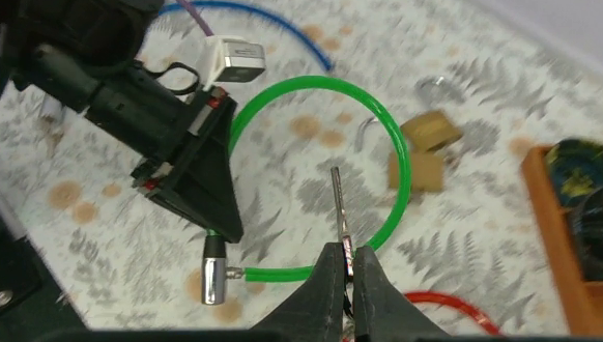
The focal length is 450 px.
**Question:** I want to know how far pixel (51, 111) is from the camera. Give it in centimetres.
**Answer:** 62.5 centimetres.

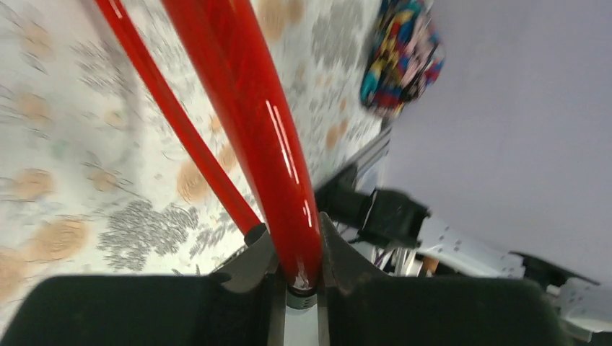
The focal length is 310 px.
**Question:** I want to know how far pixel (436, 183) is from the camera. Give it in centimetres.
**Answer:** 75.2 centimetres.

